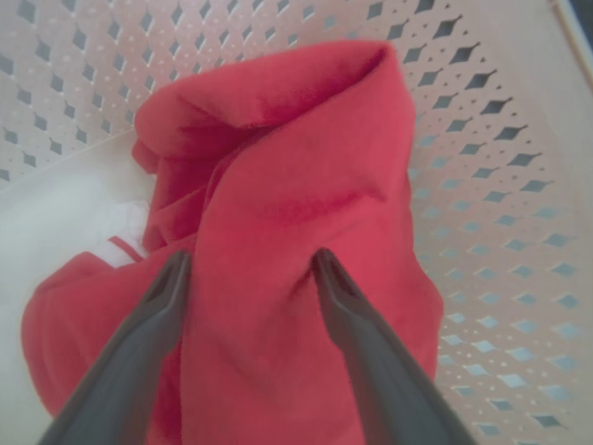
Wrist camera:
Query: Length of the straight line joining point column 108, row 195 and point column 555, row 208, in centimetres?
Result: Approximately 21.0 cm.
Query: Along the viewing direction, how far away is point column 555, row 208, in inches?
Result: I'd estimate 4.9 in.
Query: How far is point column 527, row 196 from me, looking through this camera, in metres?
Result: I'd estimate 0.130 m.
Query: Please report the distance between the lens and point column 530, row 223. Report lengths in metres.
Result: 0.132 m or so.
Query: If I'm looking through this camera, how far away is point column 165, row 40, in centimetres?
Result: Close to 13.3 cm.
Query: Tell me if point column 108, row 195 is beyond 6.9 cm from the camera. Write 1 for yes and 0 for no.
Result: 1
